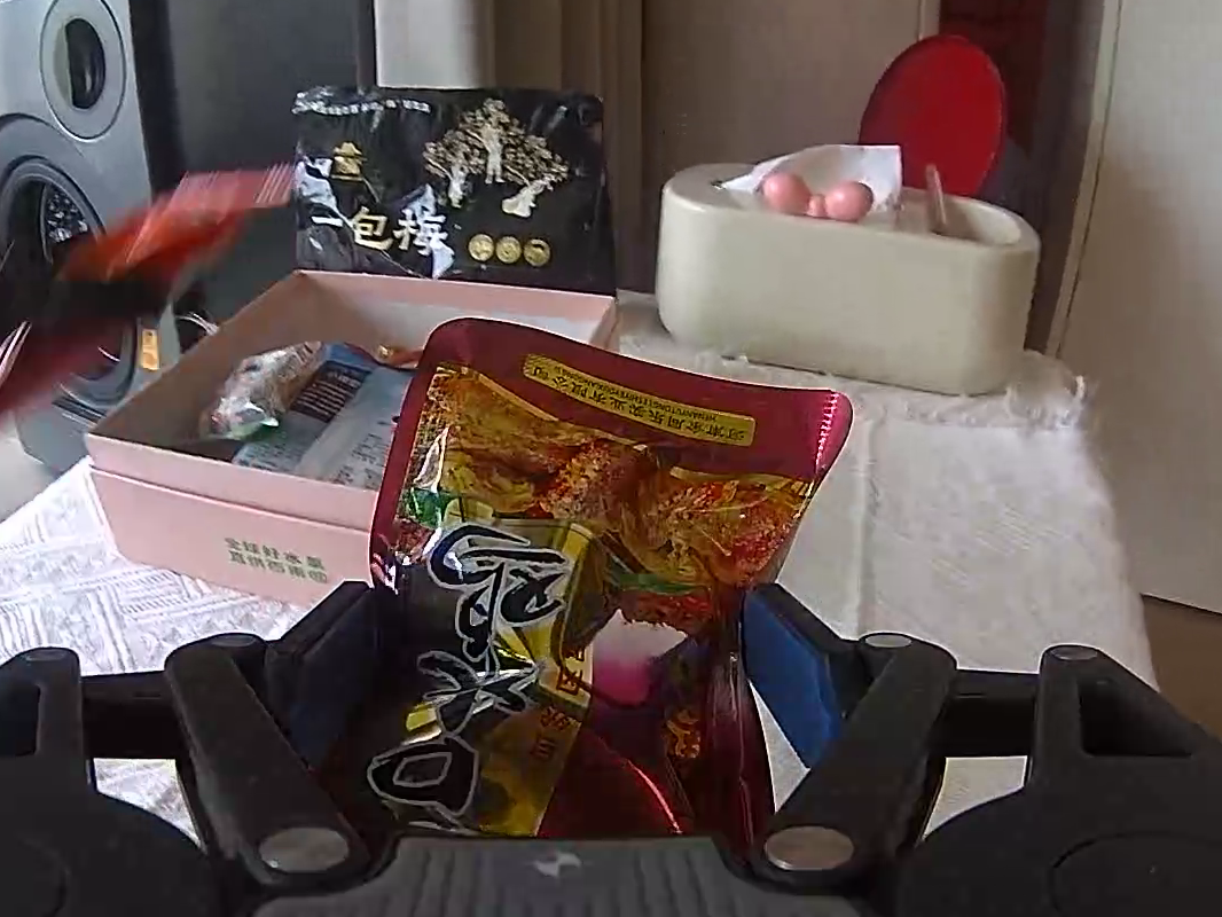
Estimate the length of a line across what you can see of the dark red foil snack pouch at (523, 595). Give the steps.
True size ≈ 5.9 cm
Edges: (373, 565), (739, 640)
Apparent size = √((739 - 373)² + (640 - 565)²) = 374 px
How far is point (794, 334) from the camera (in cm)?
49.9
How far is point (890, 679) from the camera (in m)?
0.084
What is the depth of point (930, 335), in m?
0.468
